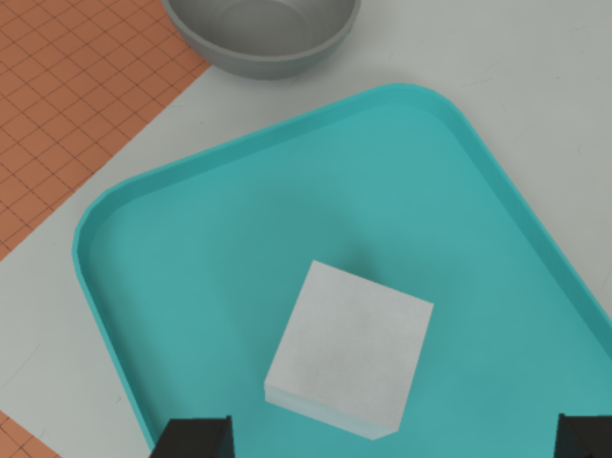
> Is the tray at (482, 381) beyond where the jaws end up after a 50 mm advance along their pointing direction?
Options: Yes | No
Yes
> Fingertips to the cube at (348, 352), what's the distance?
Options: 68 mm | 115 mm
68 mm
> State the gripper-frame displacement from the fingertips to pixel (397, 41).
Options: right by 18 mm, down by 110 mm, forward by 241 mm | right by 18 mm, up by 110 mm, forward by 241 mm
right by 18 mm, up by 110 mm, forward by 241 mm
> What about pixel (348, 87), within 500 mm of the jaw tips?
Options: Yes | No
Yes
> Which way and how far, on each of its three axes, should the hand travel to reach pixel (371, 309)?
Left by 3 mm, up by 2 mm, forward by 78 mm
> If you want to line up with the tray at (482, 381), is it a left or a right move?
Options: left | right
right
